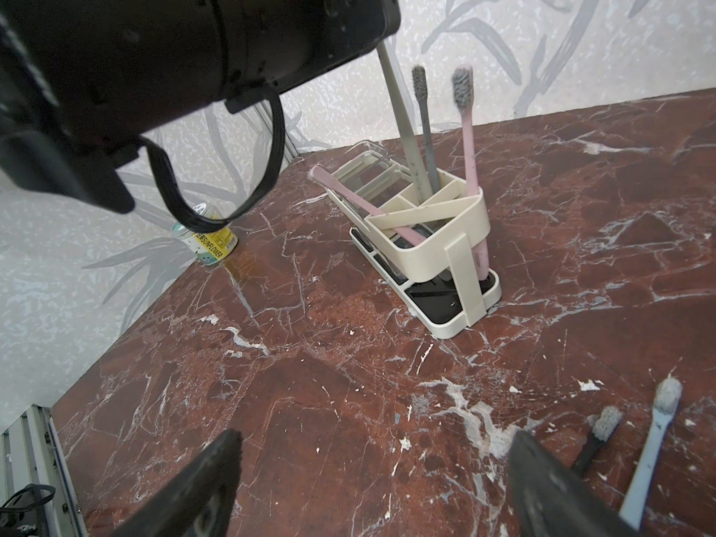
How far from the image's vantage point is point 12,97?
2.80 inches

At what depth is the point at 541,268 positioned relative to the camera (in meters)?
0.290

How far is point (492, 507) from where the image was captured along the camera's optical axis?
0.194 m

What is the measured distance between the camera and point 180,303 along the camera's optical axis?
1.866ft

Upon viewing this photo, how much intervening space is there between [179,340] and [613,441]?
0.539 metres

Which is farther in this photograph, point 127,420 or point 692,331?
point 127,420

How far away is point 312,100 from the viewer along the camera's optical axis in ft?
2.350

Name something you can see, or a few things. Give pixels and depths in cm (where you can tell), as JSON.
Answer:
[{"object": "pale beige plastic toothbrush", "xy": [395, 107]}, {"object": "black toothbrush", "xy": [602, 425], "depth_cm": 18.4}, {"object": "long cream-white frame toothbrush holder", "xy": [431, 251], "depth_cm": 22.1}, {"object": "light blue toothbrush", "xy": [646, 461], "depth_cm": 17.2}]

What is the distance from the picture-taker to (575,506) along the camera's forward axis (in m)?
0.062

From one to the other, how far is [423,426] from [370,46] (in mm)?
245

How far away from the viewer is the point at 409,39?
0.514 m

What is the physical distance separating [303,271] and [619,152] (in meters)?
0.429

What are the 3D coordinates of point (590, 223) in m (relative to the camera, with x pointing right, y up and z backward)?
(0.239, 0.043, -0.299)

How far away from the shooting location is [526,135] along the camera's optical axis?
442mm

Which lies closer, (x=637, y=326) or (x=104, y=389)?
(x=637, y=326)

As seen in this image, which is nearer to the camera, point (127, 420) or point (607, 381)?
point (607, 381)

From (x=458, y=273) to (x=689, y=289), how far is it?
0.178 m

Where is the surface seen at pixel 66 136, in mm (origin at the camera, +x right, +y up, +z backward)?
(-72, 31, -79)
